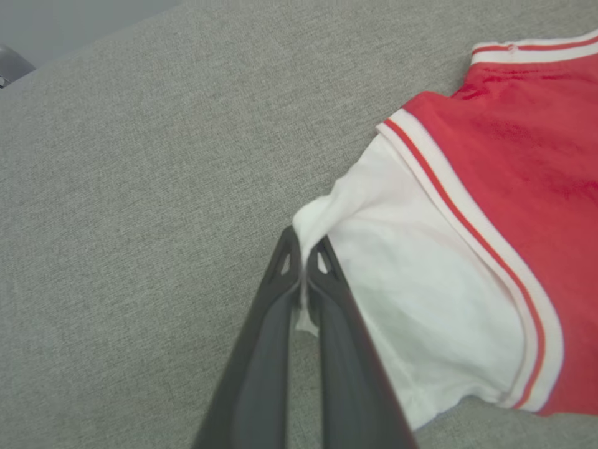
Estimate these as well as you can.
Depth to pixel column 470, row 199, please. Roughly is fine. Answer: 147 mm
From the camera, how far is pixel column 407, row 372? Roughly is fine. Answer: 133 mm
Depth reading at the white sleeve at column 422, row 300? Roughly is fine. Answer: 128 mm
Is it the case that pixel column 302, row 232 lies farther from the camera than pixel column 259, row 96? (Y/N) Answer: N
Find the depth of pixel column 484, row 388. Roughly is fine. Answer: 133 mm
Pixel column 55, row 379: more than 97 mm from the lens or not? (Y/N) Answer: Y
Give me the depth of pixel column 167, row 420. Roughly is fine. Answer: 148 mm
